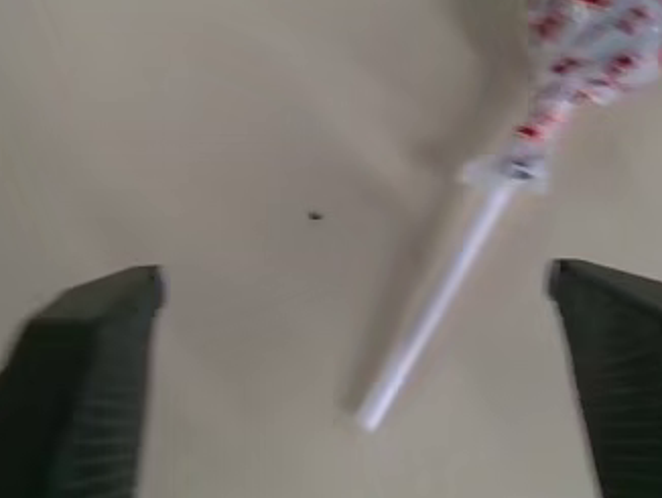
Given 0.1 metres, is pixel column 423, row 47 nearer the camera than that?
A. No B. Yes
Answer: A. No
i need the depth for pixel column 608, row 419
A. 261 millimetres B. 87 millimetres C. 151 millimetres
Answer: B. 87 millimetres
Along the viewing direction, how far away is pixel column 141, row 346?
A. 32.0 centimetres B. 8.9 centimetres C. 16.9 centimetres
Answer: B. 8.9 centimetres
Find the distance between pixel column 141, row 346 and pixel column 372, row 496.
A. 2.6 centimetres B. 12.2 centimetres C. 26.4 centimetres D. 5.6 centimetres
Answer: D. 5.6 centimetres
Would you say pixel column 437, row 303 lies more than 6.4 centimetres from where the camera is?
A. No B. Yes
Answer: B. Yes
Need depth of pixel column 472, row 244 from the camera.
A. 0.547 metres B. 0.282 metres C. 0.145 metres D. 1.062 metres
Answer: C. 0.145 metres
